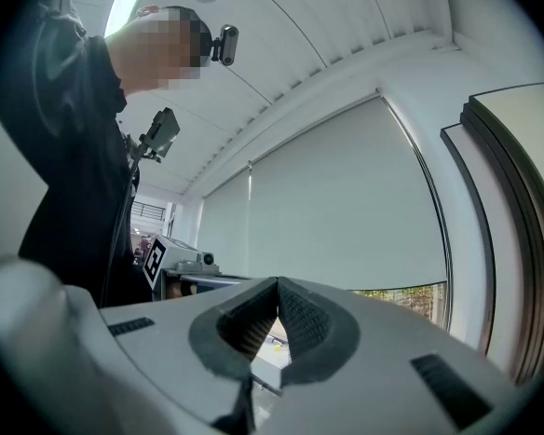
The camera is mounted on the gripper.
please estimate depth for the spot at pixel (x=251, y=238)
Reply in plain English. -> About 169 cm.
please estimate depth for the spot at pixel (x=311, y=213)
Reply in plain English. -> About 120 cm.
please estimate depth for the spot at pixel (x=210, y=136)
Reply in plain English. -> About 186 cm.
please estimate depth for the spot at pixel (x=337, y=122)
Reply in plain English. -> About 113 cm.
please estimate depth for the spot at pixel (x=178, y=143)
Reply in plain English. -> About 192 cm.
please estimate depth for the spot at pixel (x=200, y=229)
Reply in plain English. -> About 293 cm.
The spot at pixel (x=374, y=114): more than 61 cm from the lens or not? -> Yes.
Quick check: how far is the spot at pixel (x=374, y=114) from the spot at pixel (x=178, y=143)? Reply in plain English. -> The distance is about 269 cm.
